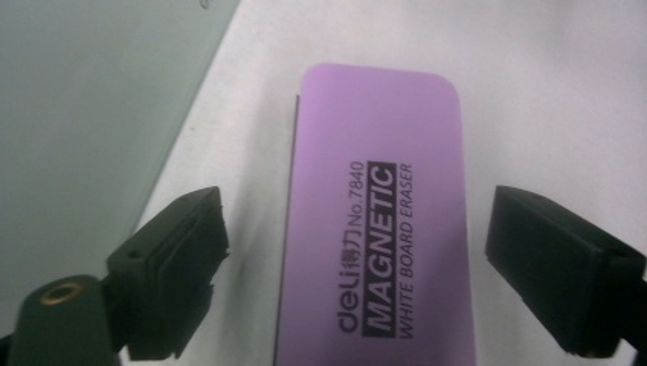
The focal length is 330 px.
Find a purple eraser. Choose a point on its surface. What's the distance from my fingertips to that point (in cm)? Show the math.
Where the fingertips would meet: at (351, 205), depth ≈ 11.4 cm
Purple eraser: at (376, 304), depth ≈ 8.5 cm
Forward = object depth - fingertip depth = 8.5 - 11.4 = -2.9 cm
Right of the fingertips ≈ 0.4 cm
Down from the fingertips ≈ 2.4 cm
Total distance = √(forward² + right² + down²) = √((-2.9)² + 0.4² + 2.4²) = 3.8 cm
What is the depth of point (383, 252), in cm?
8.9
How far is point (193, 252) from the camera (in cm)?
7.3
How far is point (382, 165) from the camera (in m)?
0.10
